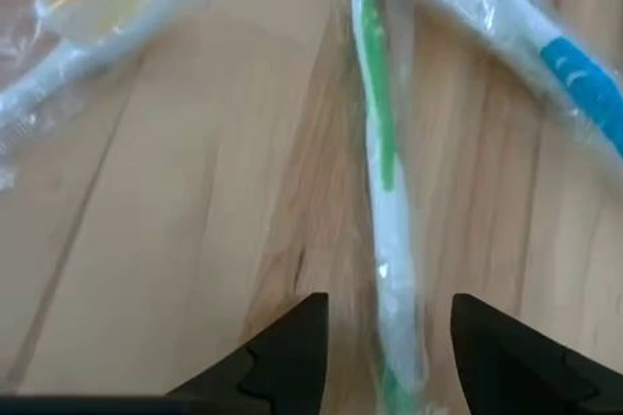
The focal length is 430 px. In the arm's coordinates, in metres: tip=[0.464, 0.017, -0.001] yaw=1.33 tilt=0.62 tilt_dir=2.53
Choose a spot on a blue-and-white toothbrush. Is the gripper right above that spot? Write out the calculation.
Blue-and-white toothbrush: pixel (614, 124)
Spot straight below the gripper: (385, 311)
Error right in the picture ≈ 0.067 m
Error up in the picture ≈ 0.055 m
Picture right, in the arm's axes = (cos(yaw), sin(yaw)) = (cos(1.33), sin(1.33)) = (0.238, 0.971)
Picture up, in the arm's axes = (-sin(yaw), cos(yaw)) = (-0.971, 0.238)
Move = error right × picture right + error up × picture up = 0.067 × (0.238, 0.971) + 0.055 × (-0.971, 0.238) = (-0.037, 0.078) m
New position = tip + move = (0.464, 0.017) + (-0.037, 0.078) = (0.427, 0.095) m
Length of the move = √((-0.037)² + 0.078²) = 0.086 m
Lined up (within 0.02 m)? 0.086 ≥ 0.02, so no
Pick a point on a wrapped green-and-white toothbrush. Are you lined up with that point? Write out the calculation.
Wrapped green-and-white toothbrush: pixel (382, 249)
Spot straight below the gripper: (385, 311)
Error right in the picture ≈ -0.002 m
Error up in the picture ≈ 0.016 m
Picture right, in the arm's axes = (cos(yaw), sin(yaw)) = (cos(1.33), sin(1.33)) = (0.238, 0.971)
Picture up, in the arm's axes = (-sin(yaw), cos(yaw)) = (-0.971, 0.238)
Move = error right × picture right + error up × picture up = -0.002 × (0.238, 0.971) + 0.016 × (-0.971, 0.238) = (-0.016, 0.002) m
New position = tip + move = (0.464, 0.017) + (-0.016, 0.002) = (0.448, 0.019) m
Length of the move = √((-0.016)² + 0.002²) = 0.016 m
Lined up (within 0.02 m)? 0.016 < 0.02, so yes
